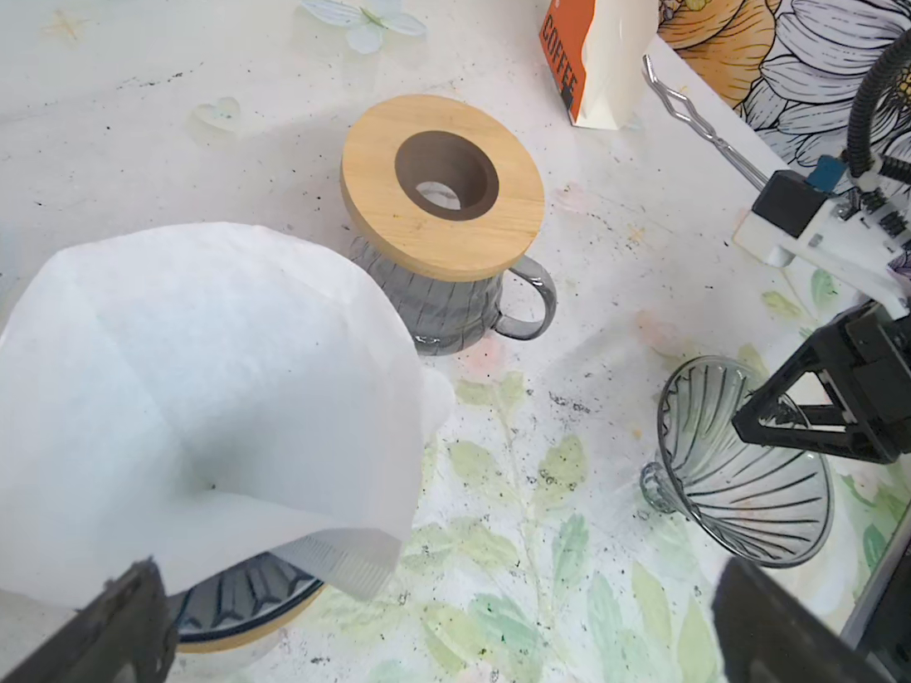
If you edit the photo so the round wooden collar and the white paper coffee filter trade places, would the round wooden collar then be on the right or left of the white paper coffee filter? left
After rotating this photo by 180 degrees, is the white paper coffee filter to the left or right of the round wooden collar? right
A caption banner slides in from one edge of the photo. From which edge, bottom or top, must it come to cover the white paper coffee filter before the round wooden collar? bottom
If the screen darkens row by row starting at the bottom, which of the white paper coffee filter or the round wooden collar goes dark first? the white paper coffee filter
